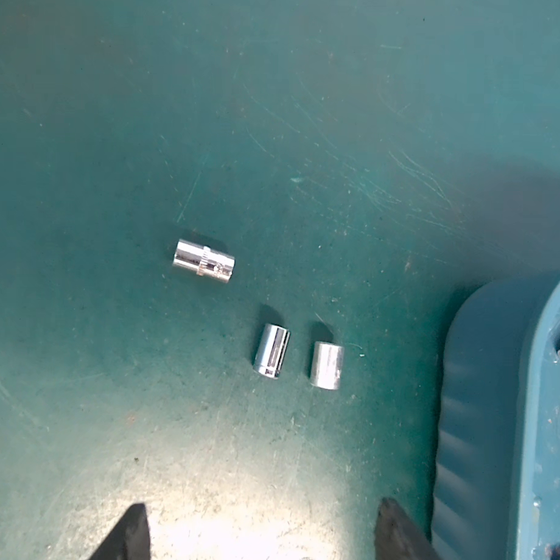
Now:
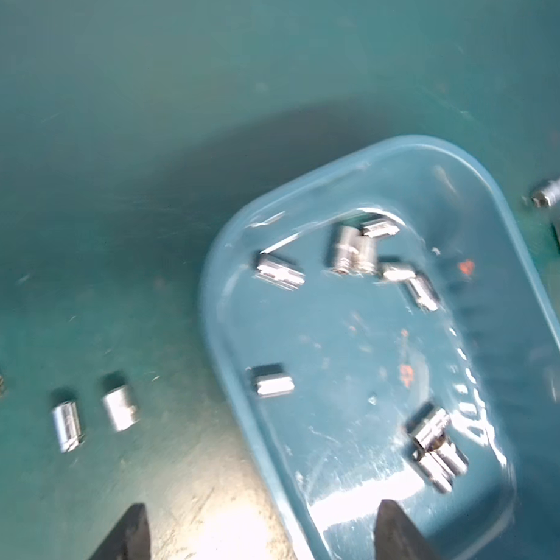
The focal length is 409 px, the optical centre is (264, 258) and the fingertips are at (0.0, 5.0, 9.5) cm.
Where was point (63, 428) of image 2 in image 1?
[268, 350]
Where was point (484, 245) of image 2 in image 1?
out of view
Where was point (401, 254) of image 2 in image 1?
out of view
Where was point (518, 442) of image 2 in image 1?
out of view
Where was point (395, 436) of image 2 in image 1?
[534, 554]
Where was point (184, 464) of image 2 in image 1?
[345, 459]
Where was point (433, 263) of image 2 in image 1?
out of view
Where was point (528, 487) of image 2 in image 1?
out of view
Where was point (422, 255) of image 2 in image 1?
out of view
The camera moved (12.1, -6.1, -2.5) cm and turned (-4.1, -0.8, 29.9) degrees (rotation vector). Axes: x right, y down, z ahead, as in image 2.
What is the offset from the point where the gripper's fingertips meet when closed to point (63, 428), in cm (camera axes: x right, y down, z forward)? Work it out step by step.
In image 1: (268, 350)
Lens distortion: small
With the camera's turn undone = (268, 350) rotated by (4.1, 0.8, -29.9) degrees = (311, 306)
Parallax in x = 311 - 63 = 248 px
Pixels from centre = 311 - 264 = 47 px
Depth = (focal length × move right - pixels from centre × move ahead) / parallax = (409 × 12.1 - 47 × (-2.5)) / 248 = (4948.9 - (-117.5)) / 248 = 5066.4 / 248 = 20.4 cm
Right of the camera ≈ -10.1 cm
Down from the camera ≈ 7.9 cm
From the fingertips = (right, down, depth) - fingertips = (-10.1, 7.9, 20.4) - (0.0, 5.0, 9.5) = (-10.1, 2.9, 10.9) cm
If I closed now, would that point be between the fingertips? no
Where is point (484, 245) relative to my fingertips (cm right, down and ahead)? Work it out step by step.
In image 1: out of view, so can't triangulate
Estimated depth ≈ 21.6 cm
Right of the camera = (x - centre x) × depth / focal length = (484 - 264) × 21.6 / 409 = 11.6 cm
Down from the camera = (y - centre y) × depth / focal length = (245 - 258) × 21.6 / 409 = -0.7 cm
From the fingertips = (right, down, depth) - fingertips = (11.6, -0.7, 21.6) - (0.0, 5.0, 9.5) = (11.6, -5.7, 12.1) cm
If I closed now, would that point be between the fingertips? no
